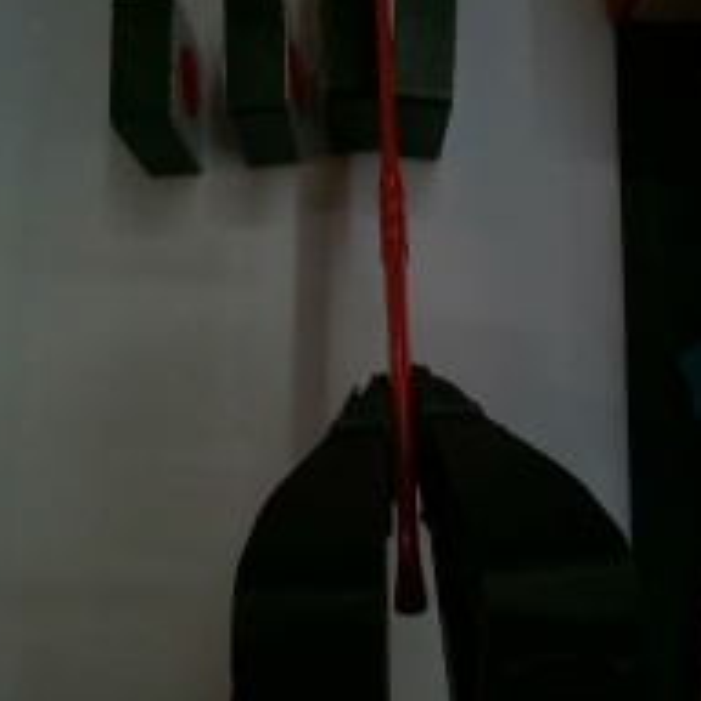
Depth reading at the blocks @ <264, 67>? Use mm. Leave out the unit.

161

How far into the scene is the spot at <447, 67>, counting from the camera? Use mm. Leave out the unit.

163

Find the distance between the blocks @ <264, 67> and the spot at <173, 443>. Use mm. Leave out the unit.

93

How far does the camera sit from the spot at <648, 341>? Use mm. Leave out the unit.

188

